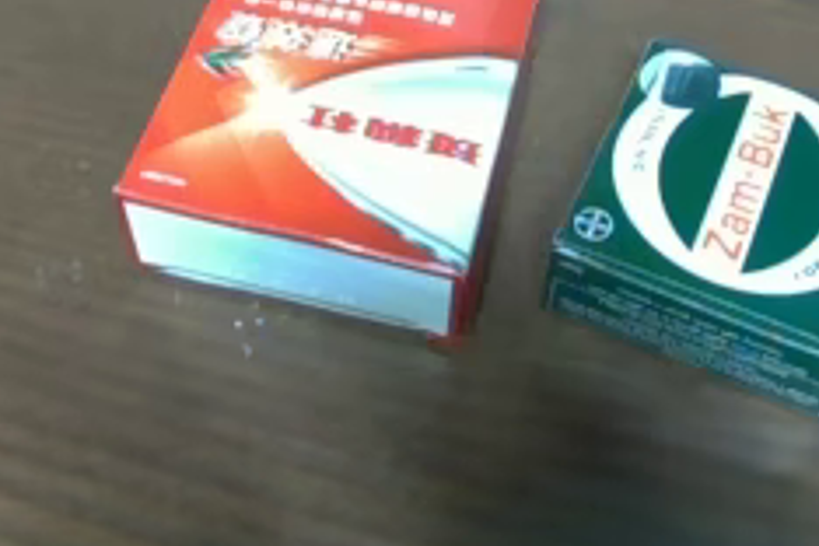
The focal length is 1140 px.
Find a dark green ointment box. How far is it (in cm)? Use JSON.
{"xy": [733, 215], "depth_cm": 22.7}
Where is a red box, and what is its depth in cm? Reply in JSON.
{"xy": [313, 159], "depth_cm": 22.7}
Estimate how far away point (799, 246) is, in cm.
22.2
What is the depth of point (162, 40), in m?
0.28
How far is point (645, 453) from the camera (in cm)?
22.4
